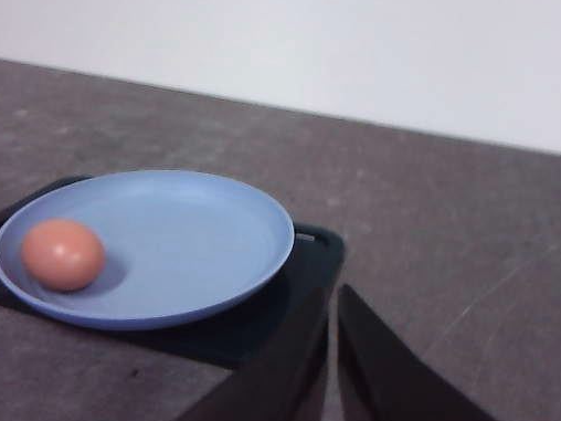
### As seen in the photo, which lies farther from the camera: the egg or the blue plate?
The blue plate

### Jaw opening for the egg, in mm?
Roughly 50 mm

### What distance is there between the egg at x=62, y=253 and the blue plate at x=192, y=241, in mm?
Roughly 102 mm

